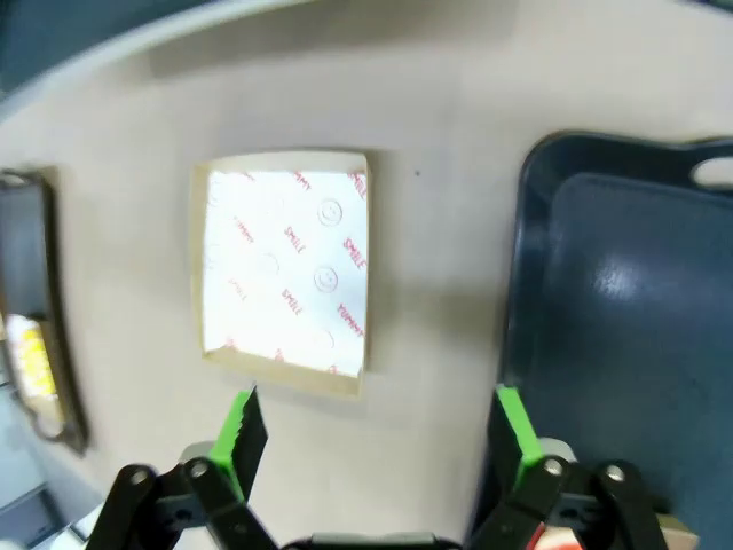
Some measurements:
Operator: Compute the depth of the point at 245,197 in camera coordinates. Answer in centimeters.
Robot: Looks like 28.3 cm.
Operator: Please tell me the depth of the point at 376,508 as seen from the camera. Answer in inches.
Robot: Roughly 11.8 in from the viewpoint.
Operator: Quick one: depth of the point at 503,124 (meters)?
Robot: 0.214 m from the camera.
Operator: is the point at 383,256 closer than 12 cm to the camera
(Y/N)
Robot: N
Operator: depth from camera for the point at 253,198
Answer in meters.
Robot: Roughly 0.281 m from the viewpoint.
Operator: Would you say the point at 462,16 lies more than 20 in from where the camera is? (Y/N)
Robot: N
